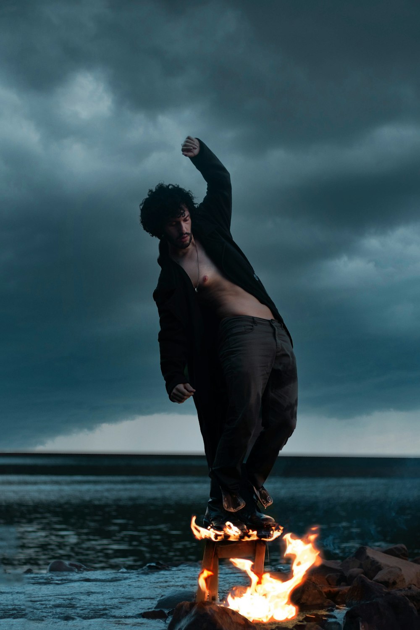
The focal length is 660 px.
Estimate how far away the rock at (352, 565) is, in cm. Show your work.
Edge pixels: (341, 569), (360, 561)
True size ~ 30.4 cm
Size in pixels = sqrt((360 - 341)**2 + (569 - 561)**2) = 21 px
Distance from the camera = focal length * true size / size in pixels = 660 * 30.4 / 21 = 955.4 cm
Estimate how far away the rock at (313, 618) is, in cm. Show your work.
Edge pixels: (305, 615), (327, 622)
True size ~ 20.9 cm
Size in pixels = sqrt((327 - 305)**2 + (622 - 615)**2) = 23 px
Distance from the camera = focal length * true size / size in pixels = 660 * 20.9 / 23 = 599.7 cm
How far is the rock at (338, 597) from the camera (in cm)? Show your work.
Edge pixels: (323, 589), (349, 589)
True size ~ 28.8 cm
Size in pixels = 349 - 323 = 26 px
Distance from the camera = focal length * true size / size in pixels = 660 * 28.8 / 26 = 731.1 cm
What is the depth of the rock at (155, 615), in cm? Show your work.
Edge pixels: (140, 614), (167, 615)
True size ~ 25.3 cm
Size in pixels = sqrt((167 - 140)**2 + (615 - 614)**2) = 27 px
Distance from the camera = focal length * true size / size in pixels = 660 * 25.3 / 27 = 618.4 cm
